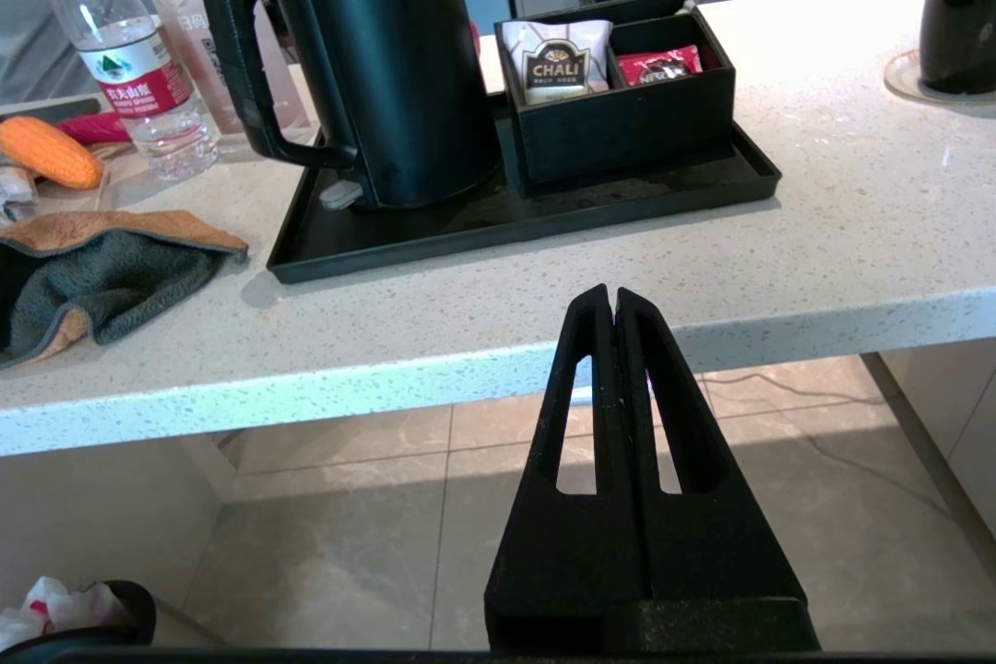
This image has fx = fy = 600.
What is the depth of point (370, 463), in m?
1.377
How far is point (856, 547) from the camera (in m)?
1.113
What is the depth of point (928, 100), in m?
0.510
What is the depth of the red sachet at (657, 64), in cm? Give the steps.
True size ≈ 6.5 cm
Opposite edges: (621, 71), (698, 57)
Size in the image = √((698 − 621)² + (71 − 57)²) = 78 px
Distance from the camera = focal length × true size ÷ size in the image = 600 × 6.5 ÷ 78 = 50.0 cm
